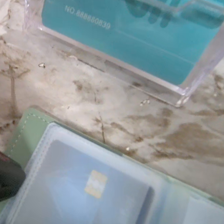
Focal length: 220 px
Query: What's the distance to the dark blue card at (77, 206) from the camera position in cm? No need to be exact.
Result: Relative to the camera, the dark blue card at (77, 206) sits at a depth of 10 centimeters.
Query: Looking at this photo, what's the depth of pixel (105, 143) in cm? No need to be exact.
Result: From the lens, pixel (105, 143) is about 13 centimeters away.
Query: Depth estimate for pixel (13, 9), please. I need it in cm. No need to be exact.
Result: From where the picture was taken, pixel (13, 9) is about 14 centimeters away.
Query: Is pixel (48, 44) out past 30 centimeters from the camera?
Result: no
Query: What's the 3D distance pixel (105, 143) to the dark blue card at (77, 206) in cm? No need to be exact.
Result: The segment joining pixel (105, 143) and the dark blue card at (77, 206) has a length of 4 centimeters.
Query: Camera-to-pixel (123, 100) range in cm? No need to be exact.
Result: The camera's distance to pixel (123, 100) comes out to 14 centimeters.
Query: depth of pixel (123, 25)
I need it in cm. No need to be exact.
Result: Seen from the camera, pixel (123, 25) lies at a depth of 12 centimeters.
